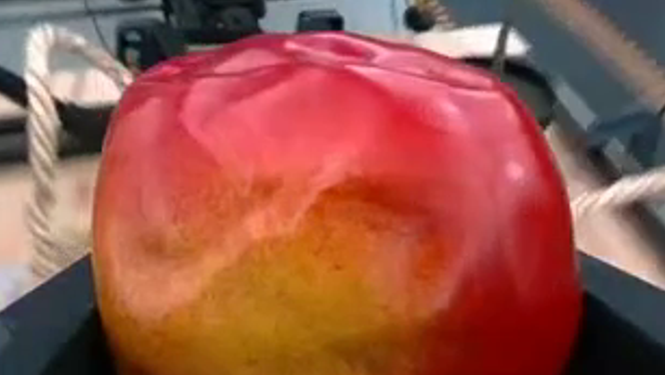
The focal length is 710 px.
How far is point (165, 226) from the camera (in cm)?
7.3
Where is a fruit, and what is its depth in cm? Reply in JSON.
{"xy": [341, 295], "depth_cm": 6.8}
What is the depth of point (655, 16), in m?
2.66
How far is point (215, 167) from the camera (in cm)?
7.3
